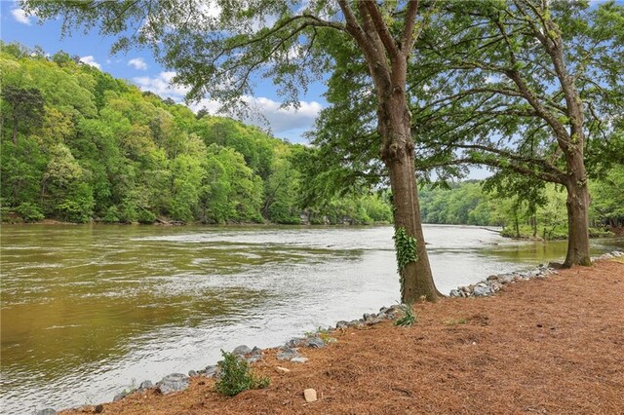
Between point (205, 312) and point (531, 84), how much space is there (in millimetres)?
13680

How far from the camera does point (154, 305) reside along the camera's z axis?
9805 millimetres

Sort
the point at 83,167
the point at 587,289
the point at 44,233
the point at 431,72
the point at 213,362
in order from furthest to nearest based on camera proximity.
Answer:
1. the point at 83,167
2. the point at 44,233
3. the point at 431,72
4. the point at 587,289
5. the point at 213,362

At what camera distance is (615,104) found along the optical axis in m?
13.3

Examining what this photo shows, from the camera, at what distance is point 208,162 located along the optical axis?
73312 mm

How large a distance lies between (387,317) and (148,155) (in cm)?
6318

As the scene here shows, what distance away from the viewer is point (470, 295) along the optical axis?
8.32 meters

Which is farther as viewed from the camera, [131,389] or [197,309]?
[197,309]

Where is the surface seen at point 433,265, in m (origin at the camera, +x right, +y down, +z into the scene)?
(5.97, 2.85, 18.61)

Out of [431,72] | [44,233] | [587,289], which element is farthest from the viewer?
[44,233]

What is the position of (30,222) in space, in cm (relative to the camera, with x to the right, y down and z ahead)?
(-3219, 173, 4331)

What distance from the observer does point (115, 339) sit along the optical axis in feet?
23.7

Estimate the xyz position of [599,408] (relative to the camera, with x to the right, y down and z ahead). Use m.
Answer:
(2.25, 1.58, 2.96)

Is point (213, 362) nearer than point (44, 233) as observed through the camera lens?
Yes

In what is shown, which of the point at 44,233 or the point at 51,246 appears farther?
the point at 44,233

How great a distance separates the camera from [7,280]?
12.0 meters

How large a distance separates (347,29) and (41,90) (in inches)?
2261

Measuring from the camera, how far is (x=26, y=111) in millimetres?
47625

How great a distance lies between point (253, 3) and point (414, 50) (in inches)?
193

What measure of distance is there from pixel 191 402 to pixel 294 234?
4017 cm

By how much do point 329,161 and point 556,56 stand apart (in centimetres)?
817

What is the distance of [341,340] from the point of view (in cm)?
545

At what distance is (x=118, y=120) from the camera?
6325 centimetres
